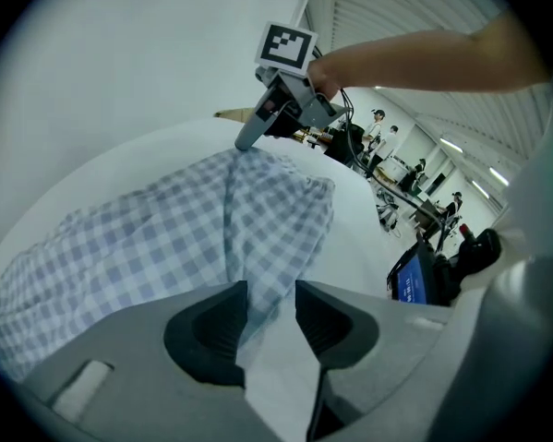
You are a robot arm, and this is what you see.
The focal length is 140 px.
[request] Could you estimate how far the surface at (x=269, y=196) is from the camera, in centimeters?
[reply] Somewhere near 19.4 cm.
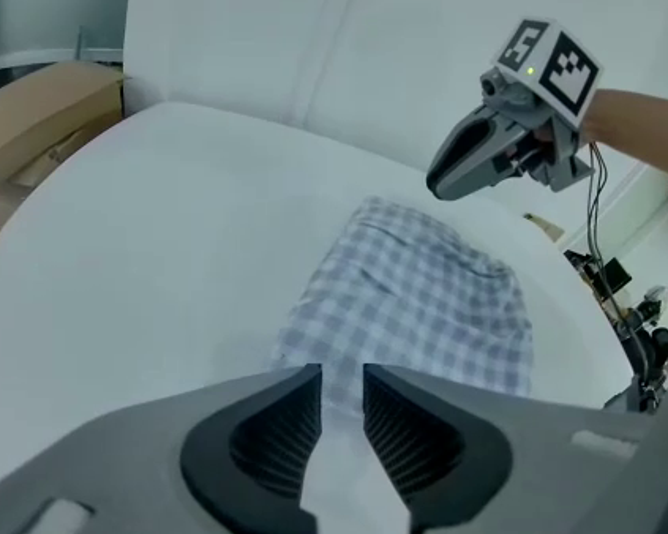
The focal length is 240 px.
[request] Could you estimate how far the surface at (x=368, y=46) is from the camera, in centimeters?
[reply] Somewhere near 35.3 cm.
